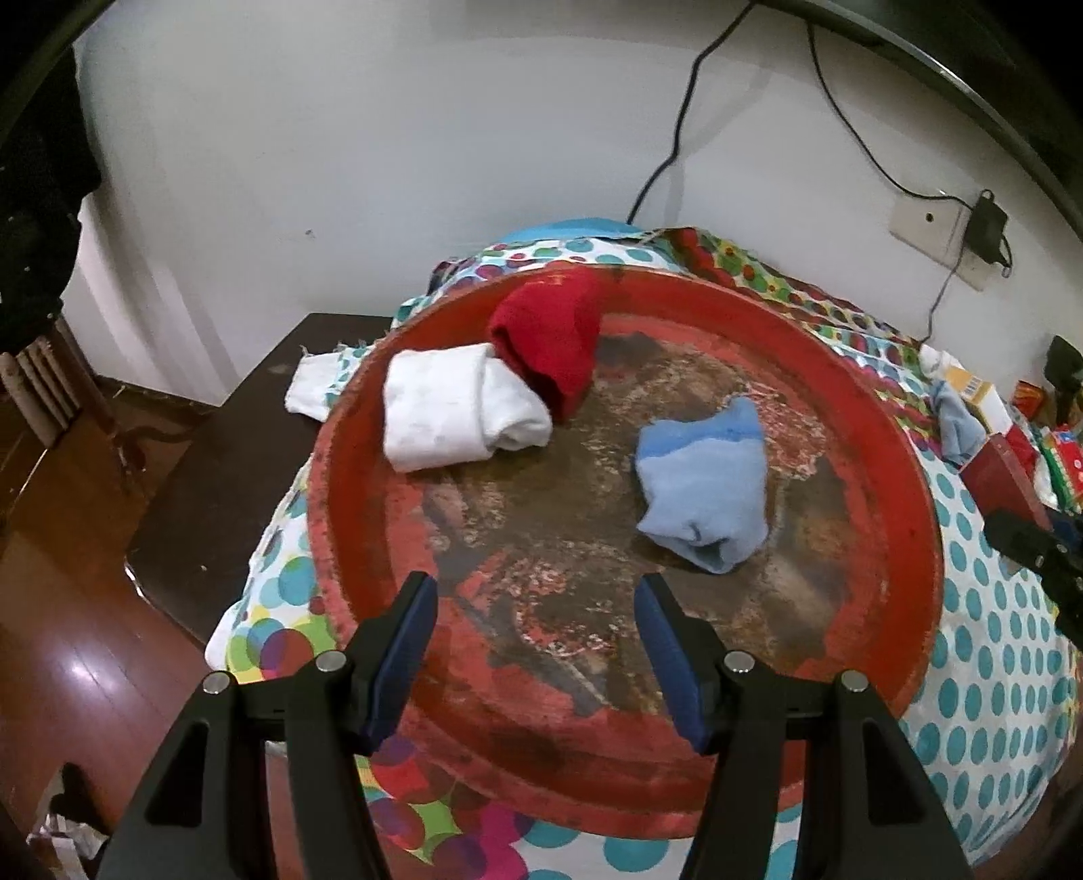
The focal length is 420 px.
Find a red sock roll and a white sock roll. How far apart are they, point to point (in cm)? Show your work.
Red sock roll: pixel (552, 338), depth ≈ 20.3 cm
White sock roll: pixel (453, 413), depth ≈ 17.6 cm
Gap in the image plane ≈ 6.1 cm
Depth gap = 20.3 − 17.6 = 2.7 cm
Total distance = √(gap in the image plane² + depth gap²) = √(6.1² + 2.7²) = 6.7 cm
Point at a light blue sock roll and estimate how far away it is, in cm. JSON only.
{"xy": [708, 488], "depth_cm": 15.5}
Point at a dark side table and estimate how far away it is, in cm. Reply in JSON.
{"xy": [224, 461], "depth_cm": 39.4}
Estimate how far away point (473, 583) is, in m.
0.168
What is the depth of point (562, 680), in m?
0.144
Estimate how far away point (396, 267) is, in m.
0.499
